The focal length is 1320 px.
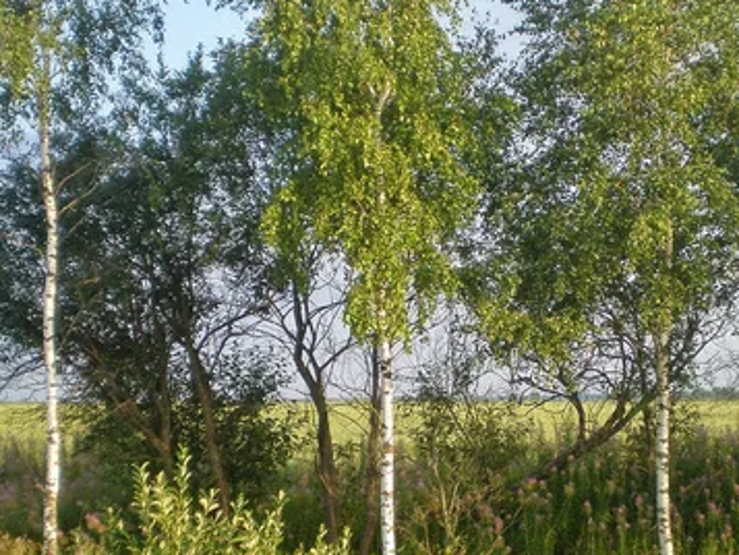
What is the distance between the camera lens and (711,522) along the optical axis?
61.2 ft

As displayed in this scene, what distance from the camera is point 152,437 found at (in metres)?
19.2

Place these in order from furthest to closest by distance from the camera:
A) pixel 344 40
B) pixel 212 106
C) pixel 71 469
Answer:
pixel 71 469 > pixel 212 106 > pixel 344 40

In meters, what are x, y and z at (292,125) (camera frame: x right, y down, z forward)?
(-0.93, -1.85, 16.17)

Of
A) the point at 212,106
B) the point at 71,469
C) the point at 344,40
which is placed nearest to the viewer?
the point at 344,40

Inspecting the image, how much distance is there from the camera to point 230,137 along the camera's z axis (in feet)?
57.9

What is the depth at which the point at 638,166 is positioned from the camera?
15.3 metres

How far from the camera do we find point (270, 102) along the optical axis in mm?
15719

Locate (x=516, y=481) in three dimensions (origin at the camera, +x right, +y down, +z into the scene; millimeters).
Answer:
(2191, 3039, 19688)

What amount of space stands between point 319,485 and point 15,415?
443 cm

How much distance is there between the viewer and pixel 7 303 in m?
19.3

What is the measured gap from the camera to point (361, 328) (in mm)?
14516

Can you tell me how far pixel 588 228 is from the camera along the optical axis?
49.6 ft

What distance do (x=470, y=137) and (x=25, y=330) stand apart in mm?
7655

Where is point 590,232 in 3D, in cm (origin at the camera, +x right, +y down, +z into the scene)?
(254, -51, 1509)

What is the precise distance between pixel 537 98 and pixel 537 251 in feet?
6.12

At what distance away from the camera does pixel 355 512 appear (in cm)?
1891

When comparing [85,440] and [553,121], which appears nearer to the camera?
[553,121]

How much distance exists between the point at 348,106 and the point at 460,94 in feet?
5.35

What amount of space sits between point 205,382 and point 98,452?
2.25m

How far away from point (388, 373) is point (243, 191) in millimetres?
4422

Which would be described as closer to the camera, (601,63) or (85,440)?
(601,63)

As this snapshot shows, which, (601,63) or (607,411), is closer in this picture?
(601,63)
